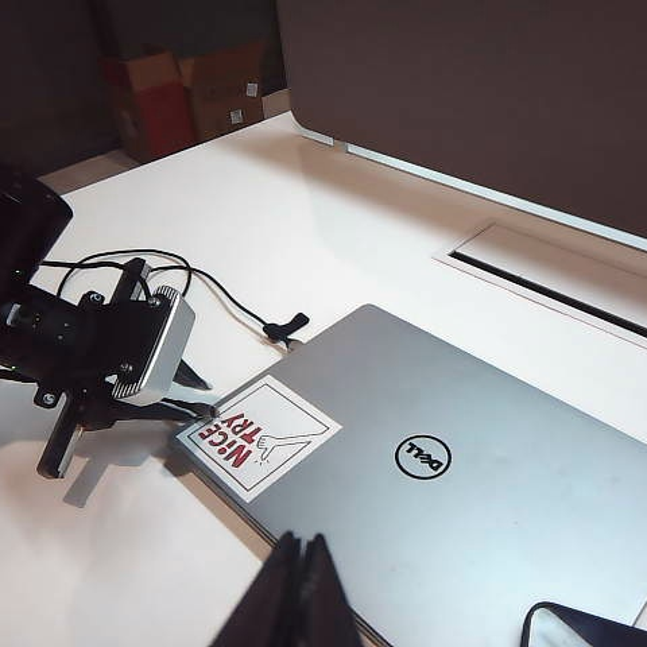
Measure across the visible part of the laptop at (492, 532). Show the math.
True size ~ 32.3 cm
Edges: (228, 396), (641, 609)
Apparent size = sqrt((641 - 228)**2 + (609 - 396)**2) = 465 px
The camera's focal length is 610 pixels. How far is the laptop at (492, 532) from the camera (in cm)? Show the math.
Depth = focal length * true size / apparent size = 610 * 32.3 / 465 = 42.4 cm
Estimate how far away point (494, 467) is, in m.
0.431
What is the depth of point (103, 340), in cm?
40.5
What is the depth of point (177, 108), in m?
2.914
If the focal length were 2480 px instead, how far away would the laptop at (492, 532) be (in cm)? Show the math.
Depth = focal length * true size / apparent size = 2480 * 32.3 / 465 = 172.3 cm
